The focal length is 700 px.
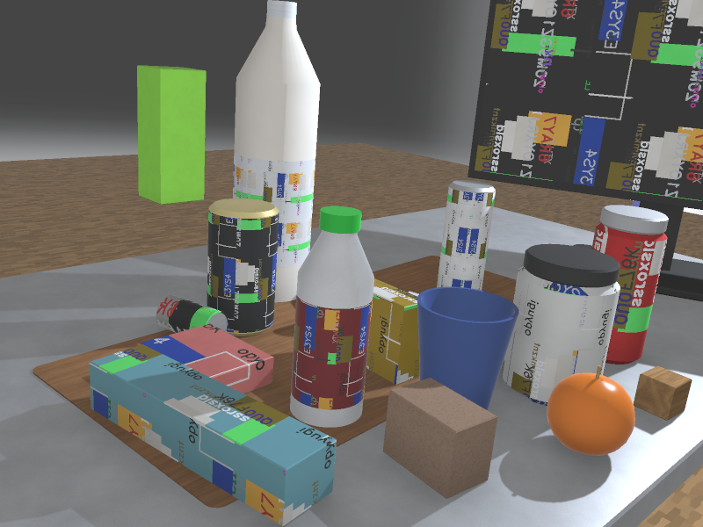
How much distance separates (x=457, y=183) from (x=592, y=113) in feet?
0.928

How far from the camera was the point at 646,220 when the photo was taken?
2.081 ft

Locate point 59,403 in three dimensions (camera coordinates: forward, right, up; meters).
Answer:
(0.529, -0.221, -0.106)

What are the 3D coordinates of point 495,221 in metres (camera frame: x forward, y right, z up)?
(1.230, 0.253, 0.073)

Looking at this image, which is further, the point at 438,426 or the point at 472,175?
the point at 472,175

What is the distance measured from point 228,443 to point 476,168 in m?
0.699

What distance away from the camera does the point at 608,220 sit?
2.145ft

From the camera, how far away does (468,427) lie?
1.460 ft

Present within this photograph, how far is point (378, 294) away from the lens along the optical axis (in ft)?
1.971

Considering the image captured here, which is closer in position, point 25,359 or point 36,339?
point 25,359

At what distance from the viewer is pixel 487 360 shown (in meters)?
0.532

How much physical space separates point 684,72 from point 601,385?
1.889 ft

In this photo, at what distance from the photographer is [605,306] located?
558 mm

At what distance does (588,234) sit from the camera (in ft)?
3.903

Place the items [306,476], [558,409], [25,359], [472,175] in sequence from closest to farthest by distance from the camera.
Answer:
[306,476], [558,409], [25,359], [472,175]

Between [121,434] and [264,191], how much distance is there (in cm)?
31.2

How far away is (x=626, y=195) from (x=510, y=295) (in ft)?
0.837

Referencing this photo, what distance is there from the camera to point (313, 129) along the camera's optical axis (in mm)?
733

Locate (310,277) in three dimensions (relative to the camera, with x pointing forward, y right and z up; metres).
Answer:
(0.497, -0.029, -0.010)

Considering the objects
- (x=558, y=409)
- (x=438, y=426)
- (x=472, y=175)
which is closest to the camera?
(x=438, y=426)

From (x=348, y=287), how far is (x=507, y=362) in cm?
19.2

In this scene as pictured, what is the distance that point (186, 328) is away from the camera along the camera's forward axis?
0.640 meters
